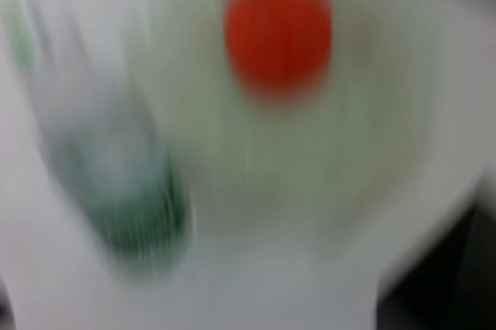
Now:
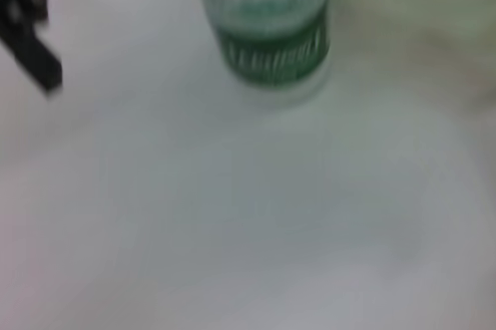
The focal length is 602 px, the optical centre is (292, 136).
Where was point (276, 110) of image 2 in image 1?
[154, 267]
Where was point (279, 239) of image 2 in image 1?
out of view
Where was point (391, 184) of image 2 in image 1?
[259, 311]
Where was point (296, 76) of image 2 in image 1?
[163, 234]
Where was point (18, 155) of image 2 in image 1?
out of view
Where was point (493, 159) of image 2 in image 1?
[340, 270]
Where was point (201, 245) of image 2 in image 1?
out of view
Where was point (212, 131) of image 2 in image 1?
[98, 298]
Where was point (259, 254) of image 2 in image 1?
out of view
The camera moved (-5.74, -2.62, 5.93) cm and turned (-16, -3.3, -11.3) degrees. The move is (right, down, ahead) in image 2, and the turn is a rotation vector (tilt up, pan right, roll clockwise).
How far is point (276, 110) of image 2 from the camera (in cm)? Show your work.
In image 1: (154, 267)
Lens distortion: small
With the camera's turn undone = (154, 267) rotated by (16, 3.3, 11.3) degrees = (186, 72)
Parallax in x = 186 − 276 = -90 px
Pixels from centre = 186 − 292 = -106 px
Depth = (focal length × move right − pixels from centre × move ahead) / parallax = (602 × (-5.74) − (-106) × 5.93) / (-90) = (-3455.48 − (-628.58)) / (-90) = -2826.9 / (-90) = 31.4 cm
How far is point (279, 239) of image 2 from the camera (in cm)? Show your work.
In image 1: out of view, so can't triangulate
Estimated depth ≈ 29.4 cm
